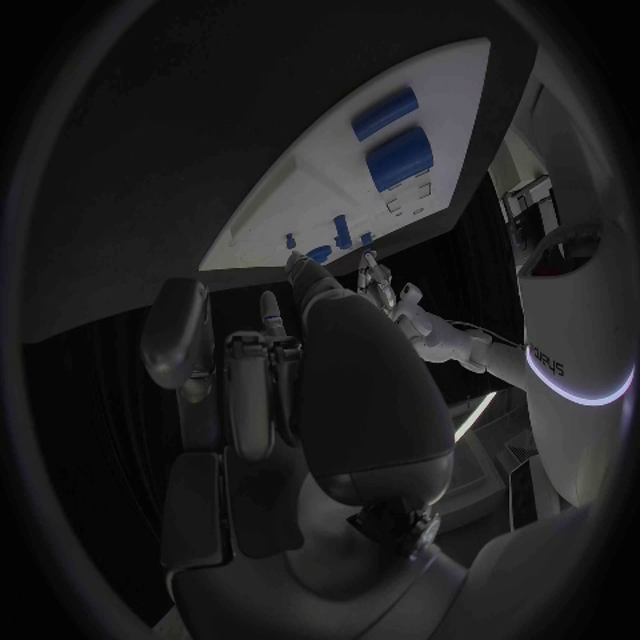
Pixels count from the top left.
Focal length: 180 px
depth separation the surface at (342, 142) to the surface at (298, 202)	5.0cm.
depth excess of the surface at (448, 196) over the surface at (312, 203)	8.7cm.
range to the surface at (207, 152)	9.9cm.
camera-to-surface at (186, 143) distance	8.3cm.
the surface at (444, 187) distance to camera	23.6cm.
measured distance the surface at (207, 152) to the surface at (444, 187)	35.0cm.
